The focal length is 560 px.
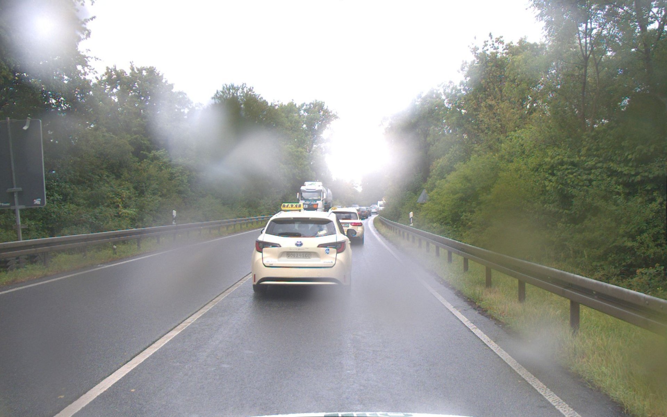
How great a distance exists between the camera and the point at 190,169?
36283 millimetres

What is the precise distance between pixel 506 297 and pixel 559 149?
7898mm

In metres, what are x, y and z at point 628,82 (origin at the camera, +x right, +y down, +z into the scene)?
(7.82, -3.17, 15.15)

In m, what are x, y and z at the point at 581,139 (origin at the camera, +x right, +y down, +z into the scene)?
(7.29, -1.87, 16.86)

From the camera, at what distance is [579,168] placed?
14242 millimetres

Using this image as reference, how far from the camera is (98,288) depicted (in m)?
10.4

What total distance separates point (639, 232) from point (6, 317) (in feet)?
39.2

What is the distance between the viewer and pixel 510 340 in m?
6.92

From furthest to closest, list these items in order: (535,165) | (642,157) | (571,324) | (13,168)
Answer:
(535,165) > (13,168) > (642,157) > (571,324)

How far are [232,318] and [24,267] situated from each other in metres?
7.93

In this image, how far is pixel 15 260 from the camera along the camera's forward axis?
42.3ft

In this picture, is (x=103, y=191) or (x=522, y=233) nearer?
(x=522, y=233)

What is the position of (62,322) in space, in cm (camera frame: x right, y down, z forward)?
(-369, 149, 748)

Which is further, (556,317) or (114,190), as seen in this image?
(114,190)

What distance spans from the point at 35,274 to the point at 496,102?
2714 cm

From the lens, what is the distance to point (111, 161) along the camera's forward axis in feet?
85.0

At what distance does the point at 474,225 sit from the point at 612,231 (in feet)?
31.9

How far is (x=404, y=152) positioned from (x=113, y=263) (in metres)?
37.0

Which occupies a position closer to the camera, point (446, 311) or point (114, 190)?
point (446, 311)

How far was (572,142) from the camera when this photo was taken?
1721cm

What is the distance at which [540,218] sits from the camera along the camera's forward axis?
17.0 m

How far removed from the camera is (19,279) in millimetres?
11227

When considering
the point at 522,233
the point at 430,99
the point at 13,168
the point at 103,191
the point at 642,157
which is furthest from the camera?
the point at 430,99
